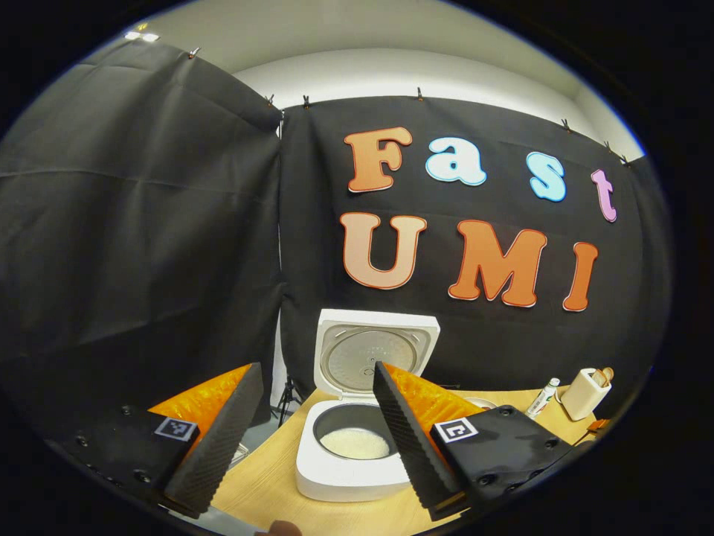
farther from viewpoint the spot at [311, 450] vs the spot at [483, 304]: the spot at [483, 304]
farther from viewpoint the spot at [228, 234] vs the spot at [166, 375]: the spot at [228, 234]
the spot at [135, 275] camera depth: 14.4in
